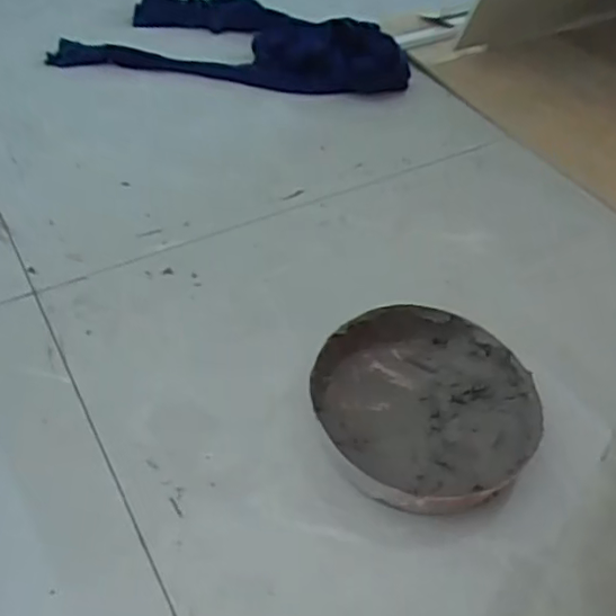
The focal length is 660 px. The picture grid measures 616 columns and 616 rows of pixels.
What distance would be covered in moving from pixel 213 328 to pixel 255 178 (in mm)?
254

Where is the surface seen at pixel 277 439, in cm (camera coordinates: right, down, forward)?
(-2.4, 10.2, 51.1)

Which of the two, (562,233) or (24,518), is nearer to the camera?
(24,518)

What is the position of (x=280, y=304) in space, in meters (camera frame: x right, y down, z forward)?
(-0.025, -0.003, 0.615)

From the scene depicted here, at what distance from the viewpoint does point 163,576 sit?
0.430m

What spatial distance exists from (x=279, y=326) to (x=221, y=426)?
124 millimetres

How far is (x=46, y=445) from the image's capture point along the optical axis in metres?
0.494

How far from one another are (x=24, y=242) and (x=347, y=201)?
338 millimetres

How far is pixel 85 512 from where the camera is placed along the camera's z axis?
0.459m

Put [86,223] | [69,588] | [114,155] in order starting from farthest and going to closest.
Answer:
[114,155], [86,223], [69,588]

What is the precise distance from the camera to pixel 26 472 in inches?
18.83

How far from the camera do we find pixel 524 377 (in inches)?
20.38

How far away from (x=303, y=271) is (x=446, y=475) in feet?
0.820

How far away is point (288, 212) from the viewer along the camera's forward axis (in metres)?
0.694

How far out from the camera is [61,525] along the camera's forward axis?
45.1 centimetres

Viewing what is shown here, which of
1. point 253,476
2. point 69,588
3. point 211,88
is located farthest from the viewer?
point 211,88

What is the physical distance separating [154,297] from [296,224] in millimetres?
173

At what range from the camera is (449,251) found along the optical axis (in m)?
0.693

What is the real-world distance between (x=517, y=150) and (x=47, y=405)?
599 millimetres

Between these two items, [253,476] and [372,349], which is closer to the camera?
[253,476]

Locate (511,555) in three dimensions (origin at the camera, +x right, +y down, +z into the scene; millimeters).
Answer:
(136, 165, 445)

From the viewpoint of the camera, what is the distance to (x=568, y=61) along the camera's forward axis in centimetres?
108.0

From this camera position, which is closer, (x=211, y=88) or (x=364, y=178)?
(x=364, y=178)
